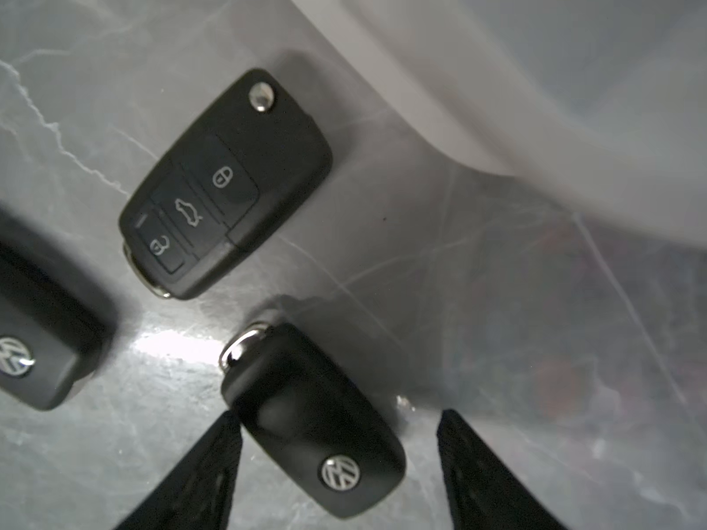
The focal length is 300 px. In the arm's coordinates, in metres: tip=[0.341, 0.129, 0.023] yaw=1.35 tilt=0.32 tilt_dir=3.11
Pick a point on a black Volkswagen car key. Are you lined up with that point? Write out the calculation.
Black Volkswagen car key: pixel (305, 413)
Spot straight below the gripper: (329, 428)
Error right in the image ≈ -0.007 m
Error up in the image ≈ 0.008 m
Image right, in the arm's axes = (cos(yaw), sin(yaw)) = (cos(1.35), sin(1.35)) = (0.219, 0.976)
Image up, in the arm's axes = (-sin(yaw), cos(yaw)) = (-0.976, 0.219)
Move = error right × image right + error up × image up = -0.007 × (0.219, 0.976) + 0.008 × (-0.976, 0.219) = (-0.009, -0.005) m
Target = tip + move = (0.341, 0.129) + (-0.009, -0.005) = (0.332, 0.124) m
Length of the move = √((-0.009)² + (-0.005)²) = 0.010 m
Lined up (within 0.02 m)? 0.010 < 0.02, so yes
